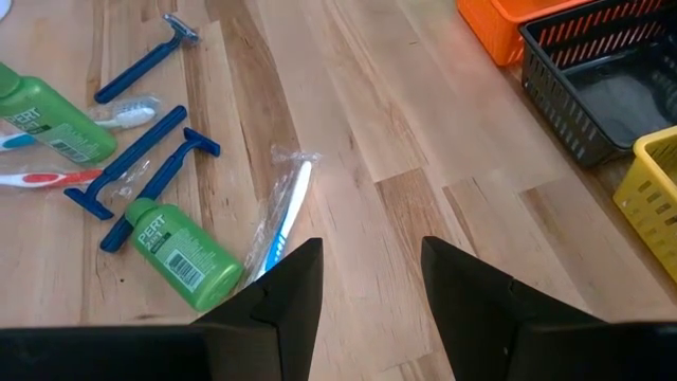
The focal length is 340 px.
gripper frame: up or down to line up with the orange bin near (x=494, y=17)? Up
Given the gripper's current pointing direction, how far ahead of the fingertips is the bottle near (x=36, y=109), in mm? Around 149 millimeters
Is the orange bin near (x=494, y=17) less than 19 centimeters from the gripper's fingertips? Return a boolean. False
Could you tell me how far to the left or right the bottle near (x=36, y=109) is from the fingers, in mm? Left by 231 millimeters
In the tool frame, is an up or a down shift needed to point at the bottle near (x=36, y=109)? Up
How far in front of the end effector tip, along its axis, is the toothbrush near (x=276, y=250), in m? Around 0.107 meters
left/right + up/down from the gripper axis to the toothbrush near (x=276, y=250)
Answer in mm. Left by 57 millimeters and down by 64 millimeters
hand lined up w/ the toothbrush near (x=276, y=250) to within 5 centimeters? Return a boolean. False
